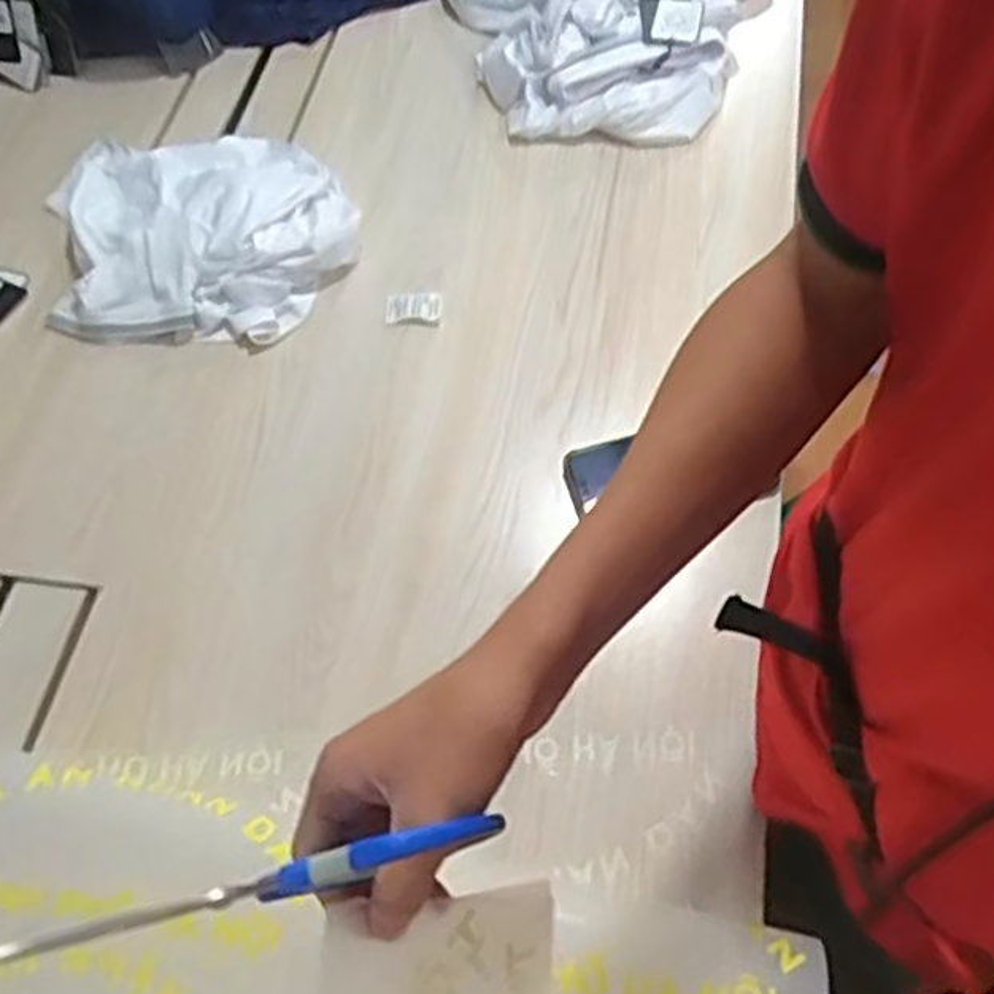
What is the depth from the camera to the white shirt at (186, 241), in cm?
92.8
